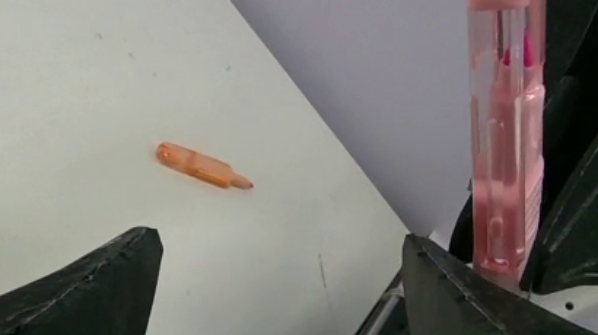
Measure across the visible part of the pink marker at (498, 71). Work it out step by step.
Real span ~ 1.3 cm
Opposite edges: (471, 71), (541, 71)
Span in the image = 541 - 471 = 70 px
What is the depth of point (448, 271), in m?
0.112
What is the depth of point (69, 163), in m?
0.457
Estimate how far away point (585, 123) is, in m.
0.187
